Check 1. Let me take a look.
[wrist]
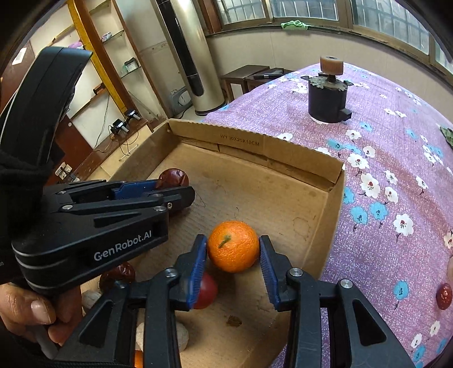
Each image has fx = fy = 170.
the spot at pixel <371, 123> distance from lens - 185 mm
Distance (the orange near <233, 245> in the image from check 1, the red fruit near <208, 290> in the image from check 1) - 35 mm
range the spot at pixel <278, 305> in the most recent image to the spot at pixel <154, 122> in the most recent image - 2049 mm
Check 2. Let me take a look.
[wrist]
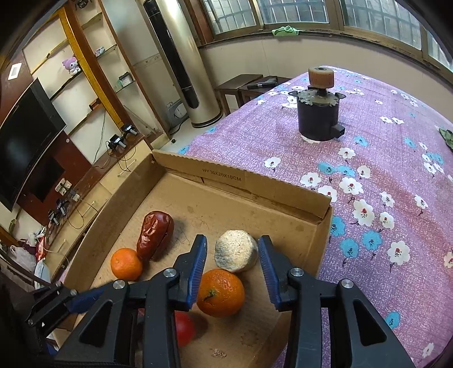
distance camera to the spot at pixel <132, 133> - 1448 mm
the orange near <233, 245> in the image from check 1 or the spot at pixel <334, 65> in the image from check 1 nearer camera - the orange near <233, 245> in the image from check 1
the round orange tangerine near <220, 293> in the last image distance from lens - 99 mm
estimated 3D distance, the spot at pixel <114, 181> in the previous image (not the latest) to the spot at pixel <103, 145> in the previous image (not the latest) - 1812 mm
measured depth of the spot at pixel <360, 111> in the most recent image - 218 mm
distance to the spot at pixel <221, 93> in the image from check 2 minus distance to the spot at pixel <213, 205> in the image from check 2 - 1070 mm
